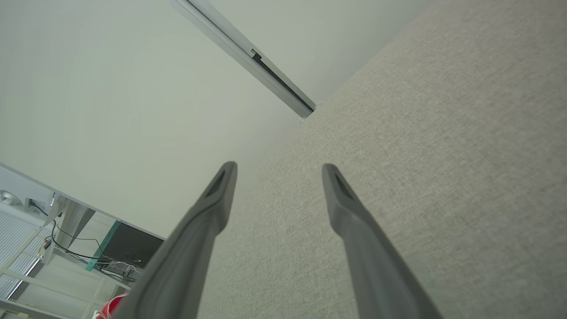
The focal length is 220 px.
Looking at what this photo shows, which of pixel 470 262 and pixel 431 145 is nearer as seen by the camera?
pixel 470 262

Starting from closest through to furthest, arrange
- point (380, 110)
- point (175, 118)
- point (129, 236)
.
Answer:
point (380, 110) < point (175, 118) < point (129, 236)

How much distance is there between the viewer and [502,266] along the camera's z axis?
0.108 meters

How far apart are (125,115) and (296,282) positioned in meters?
0.795

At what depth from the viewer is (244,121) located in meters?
0.732

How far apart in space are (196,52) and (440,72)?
0.601 m

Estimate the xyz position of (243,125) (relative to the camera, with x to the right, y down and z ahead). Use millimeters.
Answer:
(-133, -107, 742)

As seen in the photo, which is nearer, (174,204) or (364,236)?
(364,236)

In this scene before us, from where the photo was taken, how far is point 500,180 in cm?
12.8

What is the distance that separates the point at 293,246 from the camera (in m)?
0.226

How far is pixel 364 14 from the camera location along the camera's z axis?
1.785 feet

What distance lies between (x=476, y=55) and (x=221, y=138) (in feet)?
2.308

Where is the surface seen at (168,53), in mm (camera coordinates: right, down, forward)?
(-322, -293, 608)

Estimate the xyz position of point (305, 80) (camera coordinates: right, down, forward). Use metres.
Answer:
(0.070, -0.229, 0.651)

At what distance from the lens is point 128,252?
1725mm

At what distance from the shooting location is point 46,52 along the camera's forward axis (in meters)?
0.595

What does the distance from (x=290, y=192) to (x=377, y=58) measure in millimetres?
260

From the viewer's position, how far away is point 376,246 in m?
0.065

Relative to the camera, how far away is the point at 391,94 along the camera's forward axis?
251mm

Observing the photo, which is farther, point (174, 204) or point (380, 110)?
point (174, 204)

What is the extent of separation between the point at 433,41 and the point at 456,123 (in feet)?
0.476

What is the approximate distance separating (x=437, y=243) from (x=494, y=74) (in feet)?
0.480

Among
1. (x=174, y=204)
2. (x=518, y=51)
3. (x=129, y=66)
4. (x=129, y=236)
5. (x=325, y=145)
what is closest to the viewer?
(x=518, y=51)
